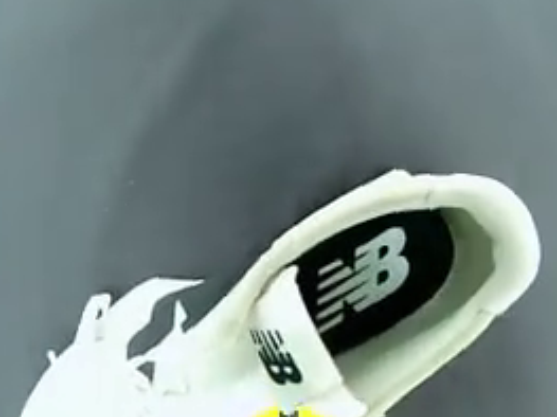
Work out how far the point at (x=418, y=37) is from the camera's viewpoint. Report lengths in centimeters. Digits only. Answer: 26.1
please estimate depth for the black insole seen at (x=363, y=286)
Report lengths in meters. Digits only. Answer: 0.207
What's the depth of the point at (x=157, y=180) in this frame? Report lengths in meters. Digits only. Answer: 0.255
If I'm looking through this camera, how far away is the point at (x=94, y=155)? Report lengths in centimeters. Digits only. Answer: 25.8
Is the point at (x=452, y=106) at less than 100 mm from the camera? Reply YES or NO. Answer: NO
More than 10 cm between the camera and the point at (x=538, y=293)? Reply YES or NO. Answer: YES
